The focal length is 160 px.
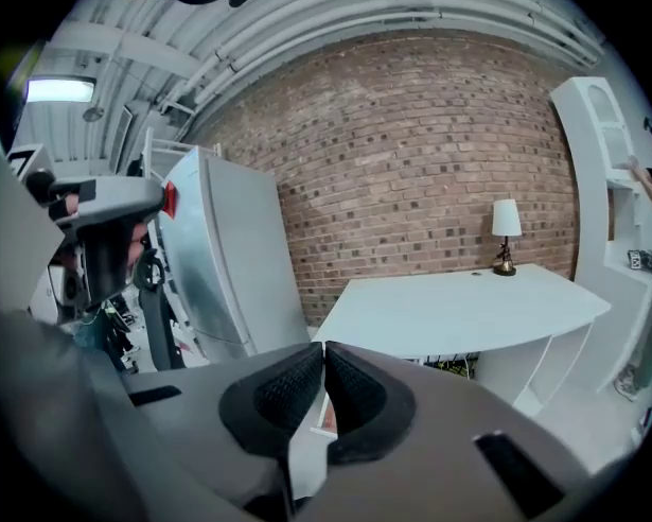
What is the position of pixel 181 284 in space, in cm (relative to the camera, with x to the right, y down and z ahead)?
(-75.7, 12.9, 66.8)

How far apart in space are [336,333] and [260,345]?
42.2 centimetres

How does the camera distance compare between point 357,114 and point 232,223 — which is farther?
point 357,114

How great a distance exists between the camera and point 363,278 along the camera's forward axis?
1003 millimetres

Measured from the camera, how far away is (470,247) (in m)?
0.740

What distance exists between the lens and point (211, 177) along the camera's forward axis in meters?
0.516

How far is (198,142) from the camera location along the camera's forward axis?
120.2 cm

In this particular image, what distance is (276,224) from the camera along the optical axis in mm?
943

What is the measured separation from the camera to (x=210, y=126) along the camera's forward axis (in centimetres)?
110.7

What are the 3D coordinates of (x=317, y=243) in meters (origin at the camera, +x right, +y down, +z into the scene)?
(-0.056, -0.115, 1.044)

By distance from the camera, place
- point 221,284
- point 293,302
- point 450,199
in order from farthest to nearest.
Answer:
point 293,302 > point 450,199 > point 221,284

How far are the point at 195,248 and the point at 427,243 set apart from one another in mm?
1151

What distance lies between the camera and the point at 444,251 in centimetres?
80.0

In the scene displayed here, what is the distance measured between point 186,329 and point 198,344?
5.10 inches

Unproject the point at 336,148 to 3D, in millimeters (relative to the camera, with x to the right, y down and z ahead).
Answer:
(65, -686, 847)

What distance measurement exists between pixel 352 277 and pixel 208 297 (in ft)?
2.652

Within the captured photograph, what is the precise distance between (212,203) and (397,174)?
91.6 cm

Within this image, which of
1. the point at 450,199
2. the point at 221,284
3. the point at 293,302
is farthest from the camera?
the point at 293,302

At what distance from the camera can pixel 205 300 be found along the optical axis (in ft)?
2.012

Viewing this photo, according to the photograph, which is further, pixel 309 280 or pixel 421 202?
pixel 309 280

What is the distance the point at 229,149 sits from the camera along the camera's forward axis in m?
1.091

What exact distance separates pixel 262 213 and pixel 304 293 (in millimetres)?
645

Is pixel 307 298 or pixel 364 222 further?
pixel 307 298
